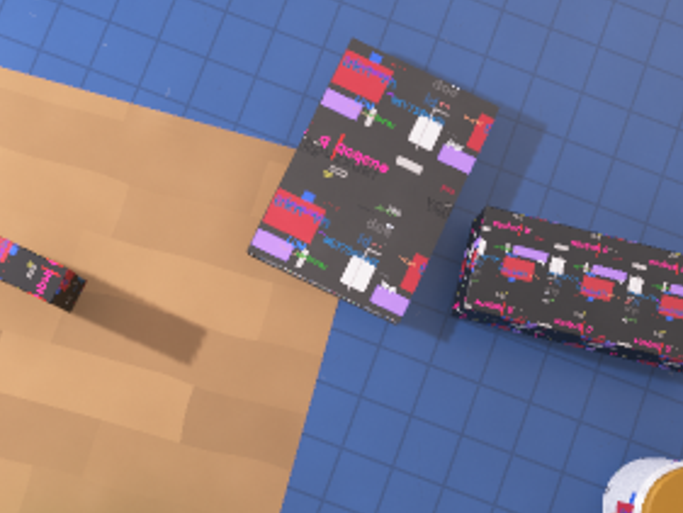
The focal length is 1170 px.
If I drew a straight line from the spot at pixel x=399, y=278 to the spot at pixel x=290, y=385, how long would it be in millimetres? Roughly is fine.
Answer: 119
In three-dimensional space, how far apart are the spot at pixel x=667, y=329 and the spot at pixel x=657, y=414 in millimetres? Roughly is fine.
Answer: 95
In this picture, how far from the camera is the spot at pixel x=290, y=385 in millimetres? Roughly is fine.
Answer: 906
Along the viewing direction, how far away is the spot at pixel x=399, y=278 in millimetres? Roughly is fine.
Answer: 895
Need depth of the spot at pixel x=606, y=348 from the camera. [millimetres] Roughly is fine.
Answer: 886
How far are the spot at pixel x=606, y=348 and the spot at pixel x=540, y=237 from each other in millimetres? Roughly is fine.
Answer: 104
